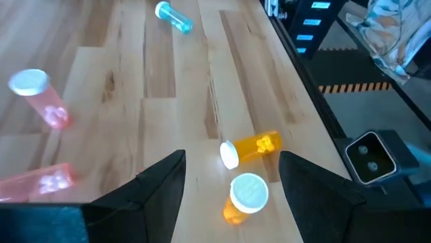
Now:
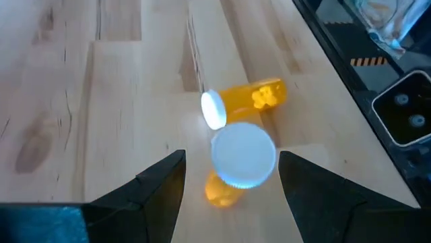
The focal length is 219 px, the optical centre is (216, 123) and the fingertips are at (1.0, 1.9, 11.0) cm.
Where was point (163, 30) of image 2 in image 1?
[191, 88]
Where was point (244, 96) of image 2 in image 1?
[251, 144]
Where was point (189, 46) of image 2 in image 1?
[211, 101]
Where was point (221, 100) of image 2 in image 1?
[234, 148]
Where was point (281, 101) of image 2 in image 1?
[277, 147]
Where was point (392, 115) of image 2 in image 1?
[358, 161]
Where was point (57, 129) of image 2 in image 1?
[123, 167]
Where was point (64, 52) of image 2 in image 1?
[124, 108]
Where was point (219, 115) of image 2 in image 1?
[233, 158]
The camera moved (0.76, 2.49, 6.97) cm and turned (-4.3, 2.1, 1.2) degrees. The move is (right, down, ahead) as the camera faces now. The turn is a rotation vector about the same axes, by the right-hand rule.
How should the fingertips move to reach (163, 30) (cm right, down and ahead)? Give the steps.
In image 1: (191, 88)
Lens distortion: small
Corrected for the turn = (191, 88) rotated by (4.3, -2.1, -1.2) degrees = (181, 71)
Shift in y = 71 - 30 = 41 px
Pixels from centre = 71 - 123 = -52 px
Depth = (focal length · move down - pixels from centre · move ahead) / shift = (219 · 2.49 - (-52) · 6.97) / 41 = (545.31 - (-362.44)) / 41 = 907.75 / 41 = 22.1 cm
Right of the camera ≈ -5.5 cm
Down from the camera ≈ -9.5 cm
From the fingertips = (right, down, depth) - fingertips = (-5.5, -9.5, 22.1) - (1.0, 1.9, 11.0) = (-6.5, -11.4, 11.1) cm
If I closed now, would that point be between the fingertips? no
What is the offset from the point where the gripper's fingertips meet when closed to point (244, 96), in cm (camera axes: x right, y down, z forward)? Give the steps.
In image 1: (251, 144)
Lens distortion: small
Corrected for the turn = (251, 144) rotated by (4.3, -2.1, -1.2) degrees = (243, 127)
Shift in y = 127 - 96 = 31 px
Pixels from centre = 127 - 123 = 4 px
Depth = (focal length · move down - pixels from centre · move ahead) / shift = (219 · 2.49 - 4 · 6.97) / 31 = (545.31 - 27.88) / 31 = 517.43 / 31 = 16.7 cm
Right of the camera = (x - centre x) · depth / focal length = (244 - 216) · 16.7 / 219 = 2.1 cm
Down from the camera = (y - centre y) · depth / focal length = (96 - 123) · 16.7 / 219 = -2.1 cm
From the fingertips = (right, down, depth) - fingertips = (2.1, -2.1, 16.7) - (1.0, 1.9, 11.0) = (1.1, -4.0, 5.7) cm
If I closed now, would that point be between the fingertips? no
